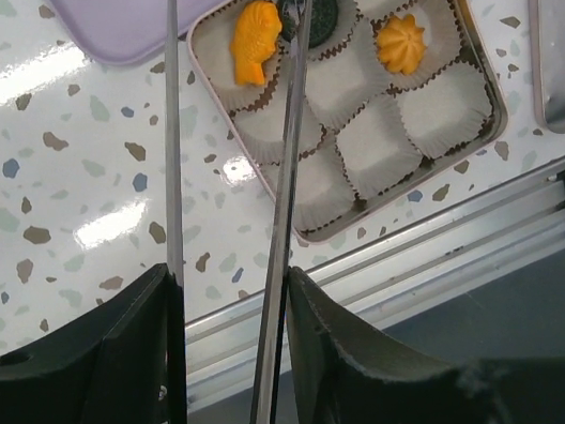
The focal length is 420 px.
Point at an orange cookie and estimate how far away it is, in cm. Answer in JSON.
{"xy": [401, 47], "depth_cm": 31.4}
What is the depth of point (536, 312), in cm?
42.1
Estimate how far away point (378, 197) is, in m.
0.337
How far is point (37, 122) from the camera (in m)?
0.319
